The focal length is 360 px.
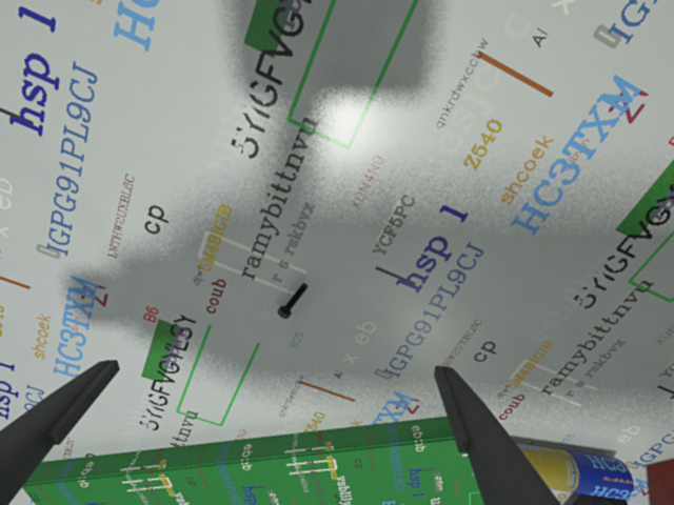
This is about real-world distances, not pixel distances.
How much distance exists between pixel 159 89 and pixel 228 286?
0.076m

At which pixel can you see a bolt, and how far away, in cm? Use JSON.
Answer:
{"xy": [292, 302], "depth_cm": 14.9}

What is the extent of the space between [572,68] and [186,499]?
0.252 m

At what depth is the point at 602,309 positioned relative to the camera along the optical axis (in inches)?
6.09

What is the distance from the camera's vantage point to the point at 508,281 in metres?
0.149

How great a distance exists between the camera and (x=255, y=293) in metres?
0.152

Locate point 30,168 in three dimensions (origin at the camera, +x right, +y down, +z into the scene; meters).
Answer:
(-0.111, -0.030, 0.131)

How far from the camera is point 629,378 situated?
17.0 cm

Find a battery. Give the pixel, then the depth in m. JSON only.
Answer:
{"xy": [580, 471], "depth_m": 0.175}

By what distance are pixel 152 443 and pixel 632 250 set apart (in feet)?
0.787

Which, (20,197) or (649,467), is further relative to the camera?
(649,467)

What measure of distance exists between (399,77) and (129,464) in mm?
218

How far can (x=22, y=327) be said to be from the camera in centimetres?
15.9

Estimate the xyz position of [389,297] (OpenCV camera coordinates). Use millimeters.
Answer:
(22, 19, 152)

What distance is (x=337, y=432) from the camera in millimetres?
182

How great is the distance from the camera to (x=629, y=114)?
12.3 centimetres

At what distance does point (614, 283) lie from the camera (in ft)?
0.490

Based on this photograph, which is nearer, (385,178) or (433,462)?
(385,178)

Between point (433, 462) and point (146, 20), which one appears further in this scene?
point (433, 462)
